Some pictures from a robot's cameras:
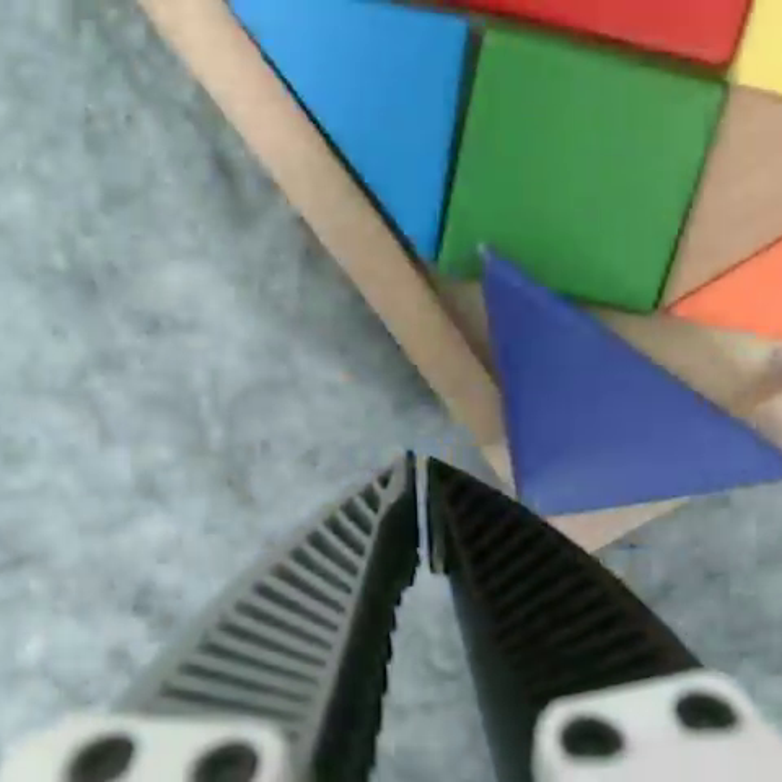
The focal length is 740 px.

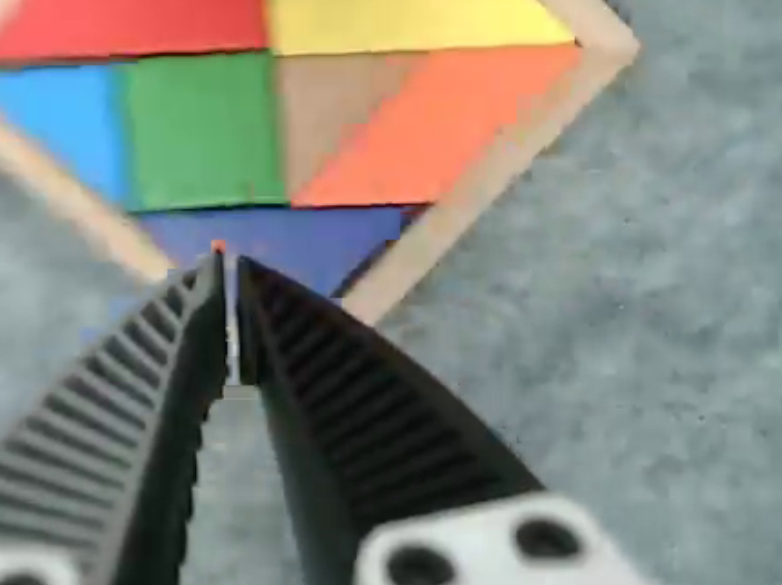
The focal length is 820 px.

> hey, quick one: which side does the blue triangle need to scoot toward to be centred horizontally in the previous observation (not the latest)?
left
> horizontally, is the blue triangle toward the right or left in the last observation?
left
